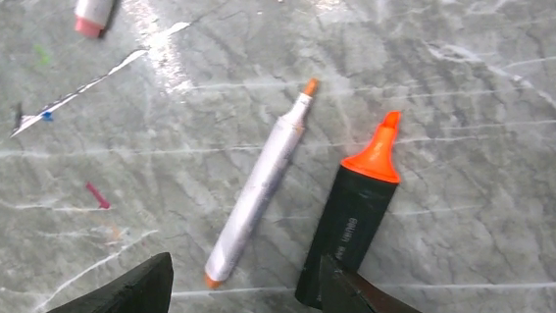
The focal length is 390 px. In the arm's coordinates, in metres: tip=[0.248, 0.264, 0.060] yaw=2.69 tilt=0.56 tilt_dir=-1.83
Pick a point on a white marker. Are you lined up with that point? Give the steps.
White marker: pixel (94, 6)
Spot straight below the gripper: (257, 226)
Offset right in the picture ≈ -0.070 m
Offset up in the picture ≈ 0.097 m
Picture right, in the arm's axes = (cos(yaw), sin(yaw)) = (cos(2.69), sin(2.69)) = (-0.900, 0.436)
Picture up, in the arm's axes = (-sin(yaw), cos(yaw)) = (-0.436, -0.900)
Move = offset right × picture right + offset up × picture up = -0.070 × (-0.900, 0.436) + 0.097 × (-0.436, -0.900) = (0.021, -0.118) m
New position = tip + move = (0.248, 0.264) + (0.021, -0.118) = (0.269, 0.146) m
Distance to move = √(0.021² + (-0.118)²) = 0.120 m
Lined up (within 0.02 m)? 0.120 ≥ 0.02, so no
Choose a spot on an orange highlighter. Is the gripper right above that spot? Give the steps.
Orange highlighter: pixel (366, 179)
Spot straight below the gripper: (257, 226)
Offset right in the picture ≈ 0.048 m
Offset up in the picture ≈ 0.027 m
Picture right, in the arm's axes = (cos(yaw), sin(yaw)) = (cos(2.69), sin(2.69)) = (-0.900, 0.436)
Picture up, in the arm's axes = (-sin(yaw), cos(yaw)) = (-0.436, -0.900)
Move = offset right × picture right + offset up × picture up = 0.048 × (-0.900, 0.436) + 0.027 × (-0.436, -0.900) = (-0.055, -0.003) m
New position = tip + move = (0.248, 0.264) + (-0.055, -0.003) = (0.193, 0.261) m
Distance to move = √((-0.055)² + (-0.003)²) = 0.055 m
Lined up (within 0.02 m)? 0.055 ≥ 0.02, so no
